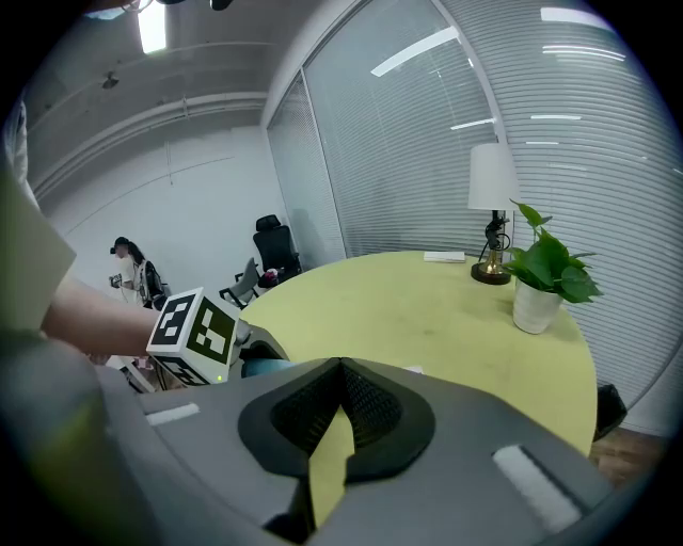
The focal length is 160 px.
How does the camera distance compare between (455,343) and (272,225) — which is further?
(272,225)

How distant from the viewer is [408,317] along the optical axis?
1.145ft

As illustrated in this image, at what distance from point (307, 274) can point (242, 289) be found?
0.957 metres

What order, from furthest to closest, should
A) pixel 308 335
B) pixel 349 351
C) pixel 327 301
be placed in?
pixel 327 301 → pixel 308 335 → pixel 349 351

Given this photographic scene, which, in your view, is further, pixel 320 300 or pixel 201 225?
pixel 201 225

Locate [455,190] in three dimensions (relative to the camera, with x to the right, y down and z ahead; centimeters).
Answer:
(49.2, -36.2, 56.9)

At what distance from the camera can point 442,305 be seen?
354 mm

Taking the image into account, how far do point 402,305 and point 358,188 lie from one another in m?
0.883

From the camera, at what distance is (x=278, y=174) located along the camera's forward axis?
1.866 metres

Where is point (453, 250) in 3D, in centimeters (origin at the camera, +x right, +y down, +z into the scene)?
(53.7, -11.4, 68.4)

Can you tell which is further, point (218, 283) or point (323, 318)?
point (218, 283)

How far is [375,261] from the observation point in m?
0.759

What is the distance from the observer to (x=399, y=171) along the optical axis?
0.729 m

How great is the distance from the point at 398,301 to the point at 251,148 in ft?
8.767

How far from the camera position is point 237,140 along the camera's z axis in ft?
5.314

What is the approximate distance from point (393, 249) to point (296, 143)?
140.3cm

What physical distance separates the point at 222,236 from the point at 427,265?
92.00 inches

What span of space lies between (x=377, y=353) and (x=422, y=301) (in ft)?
0.652

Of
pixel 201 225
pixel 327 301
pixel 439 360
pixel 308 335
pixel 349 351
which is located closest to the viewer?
pixel 439 360

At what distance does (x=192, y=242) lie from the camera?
1.622 meters

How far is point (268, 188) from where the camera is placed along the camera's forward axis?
2008 millimetres

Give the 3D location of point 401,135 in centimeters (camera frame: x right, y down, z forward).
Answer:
(29.7, -68.2, 62.6)

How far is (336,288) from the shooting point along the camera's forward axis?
57.9 centimetres
